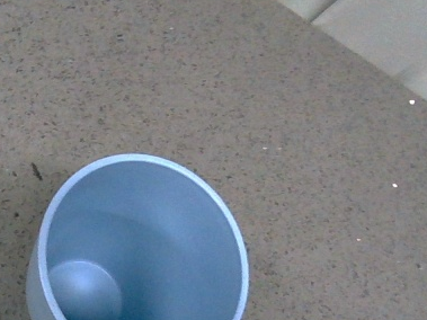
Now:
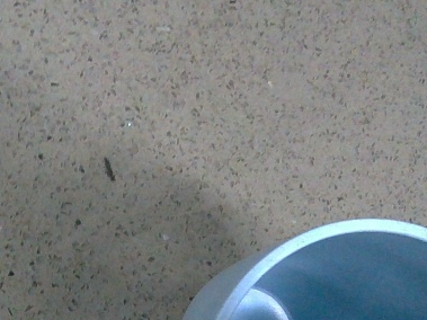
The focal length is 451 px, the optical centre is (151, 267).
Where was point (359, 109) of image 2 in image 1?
[234, 107]
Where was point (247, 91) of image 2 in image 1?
[141, 102]
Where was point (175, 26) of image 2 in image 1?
[75, 58]
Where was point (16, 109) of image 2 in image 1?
out of view
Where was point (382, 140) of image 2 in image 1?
[257, 129]
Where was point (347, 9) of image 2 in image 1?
[214, 33]
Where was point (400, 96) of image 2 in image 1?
[266, 95]
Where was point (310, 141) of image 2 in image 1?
[198, 135]
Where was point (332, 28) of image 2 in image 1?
[204, 48]
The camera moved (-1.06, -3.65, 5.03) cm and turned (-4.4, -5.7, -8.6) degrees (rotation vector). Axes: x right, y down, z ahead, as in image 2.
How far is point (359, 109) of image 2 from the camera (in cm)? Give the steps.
Match in image 1: (234, 107)
Lens distortion: small
With the camera's turn undone = (234, 107) rotated by (4.4, 5.7, 8.6) degrees = (312, 81)
Shift in x = 312 − 359 = -47 px
Pixels from centre = 312 − 151 = 161 px
Depth = (focal length × move right − pixels from centre × move ahead) ÷ shift = (451 × (-1.06) − 161 × 5.03) ÷ (-47) = (-478.06 − 809.83) ÷ (-47) = -1287.89 ÷ (-47) = 27.4 cm
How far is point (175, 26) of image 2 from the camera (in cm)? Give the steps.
Match in image 1: (75, 58)
Lens distortion: small
With the camera's turn undone = (75, 58) rotated by (4.4, 5.7, 8.6) degrees = (154, 10)
Shift in x = 154 − 175 = -21 px
Pixels from centre = 154 − 151 = 3 px
Depth = (focal length × move right − pixels from centre × move ahead) ÷ shift = (451 × (-1.06) − 3 × 5.03) ÷ (-21) = (-478.06 − 15.09) ÷ (-21) = -493.15 ÷ (-21) = 23.5 cm
